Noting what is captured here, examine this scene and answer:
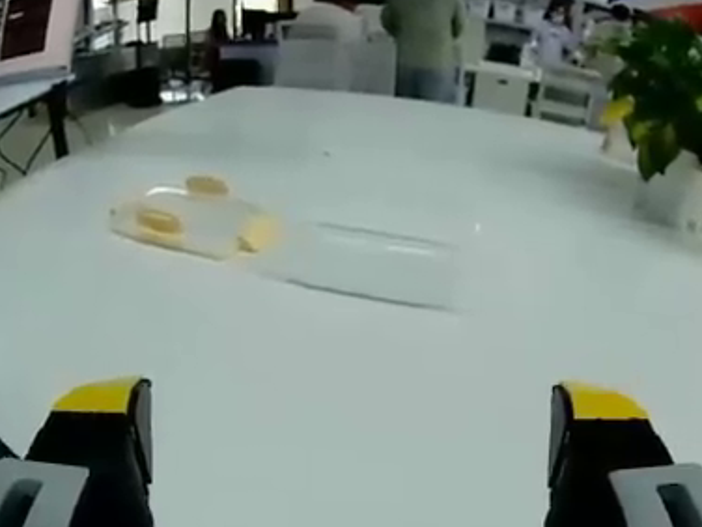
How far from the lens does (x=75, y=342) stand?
0.839 ft

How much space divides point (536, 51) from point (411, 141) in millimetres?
4316

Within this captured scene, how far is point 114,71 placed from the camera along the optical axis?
4.197 metres

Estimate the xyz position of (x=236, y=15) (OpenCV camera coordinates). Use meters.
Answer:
(-1.693, -3.582, 4.785)

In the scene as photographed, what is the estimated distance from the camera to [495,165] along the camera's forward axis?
2.122 ft

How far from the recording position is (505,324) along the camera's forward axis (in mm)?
313

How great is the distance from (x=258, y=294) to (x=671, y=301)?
431 mm

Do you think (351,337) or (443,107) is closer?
(351,337)

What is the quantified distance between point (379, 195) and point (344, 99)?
25.97 inches

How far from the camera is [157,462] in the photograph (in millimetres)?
192

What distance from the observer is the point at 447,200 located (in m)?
0.507

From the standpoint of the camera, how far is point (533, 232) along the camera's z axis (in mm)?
446

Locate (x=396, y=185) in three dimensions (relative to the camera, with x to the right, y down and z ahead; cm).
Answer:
(6.4, -10.7, 54.0)

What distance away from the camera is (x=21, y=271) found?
315 millimetres

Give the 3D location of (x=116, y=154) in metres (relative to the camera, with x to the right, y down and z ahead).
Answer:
(-0.435, -0.191, 0.619)

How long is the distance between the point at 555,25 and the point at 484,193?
483.9 centimetres

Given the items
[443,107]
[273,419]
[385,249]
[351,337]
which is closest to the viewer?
[273,419]

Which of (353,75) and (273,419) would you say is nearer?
(273,419)

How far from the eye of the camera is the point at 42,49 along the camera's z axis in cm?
53.8

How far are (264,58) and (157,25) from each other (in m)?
2.144

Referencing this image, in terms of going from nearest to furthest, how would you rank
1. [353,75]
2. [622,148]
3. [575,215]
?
[575,215] < [622,148] < [353,75]

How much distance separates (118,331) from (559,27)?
5.261m

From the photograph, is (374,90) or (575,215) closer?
(575,215)
